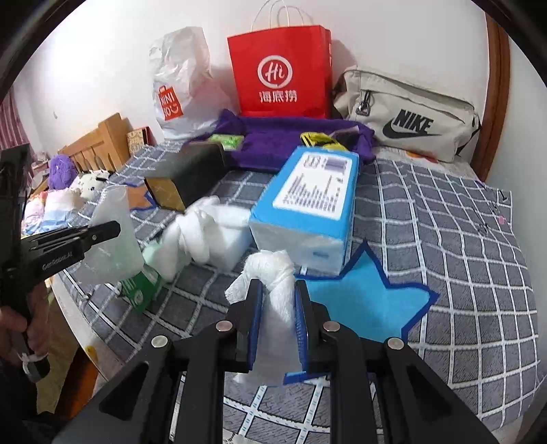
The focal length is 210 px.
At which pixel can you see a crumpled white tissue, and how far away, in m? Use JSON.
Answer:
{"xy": [273, 273], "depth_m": 0.116}

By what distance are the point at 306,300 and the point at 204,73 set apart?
1.857 feet

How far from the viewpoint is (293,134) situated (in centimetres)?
44.9

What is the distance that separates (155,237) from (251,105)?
40.7 cm

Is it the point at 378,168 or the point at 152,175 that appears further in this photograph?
the point at 378,168

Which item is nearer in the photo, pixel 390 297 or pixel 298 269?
pixel 390 297

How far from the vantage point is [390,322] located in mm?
152

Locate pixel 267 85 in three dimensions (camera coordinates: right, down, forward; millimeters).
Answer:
(-24, -351, 412)

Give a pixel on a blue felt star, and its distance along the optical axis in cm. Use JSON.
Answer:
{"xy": [362, 300], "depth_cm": 17.6}

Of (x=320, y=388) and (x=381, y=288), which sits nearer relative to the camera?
(x=320, y=388)

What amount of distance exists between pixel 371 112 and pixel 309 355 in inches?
18.60

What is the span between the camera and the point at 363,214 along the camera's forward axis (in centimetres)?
25.5

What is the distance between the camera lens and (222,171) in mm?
339

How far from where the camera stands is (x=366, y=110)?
376 mm

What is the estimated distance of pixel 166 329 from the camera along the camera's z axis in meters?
0.17

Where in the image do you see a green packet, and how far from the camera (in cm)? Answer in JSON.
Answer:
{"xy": [140, 290], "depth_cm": 18.4}

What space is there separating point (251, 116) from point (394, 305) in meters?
0.53

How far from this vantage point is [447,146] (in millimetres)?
333

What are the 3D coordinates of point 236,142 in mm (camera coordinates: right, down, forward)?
(-84, -180, 391)

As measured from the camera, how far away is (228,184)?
1.081 feet

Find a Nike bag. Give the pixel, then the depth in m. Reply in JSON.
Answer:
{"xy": [410, 116], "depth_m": 0.330}
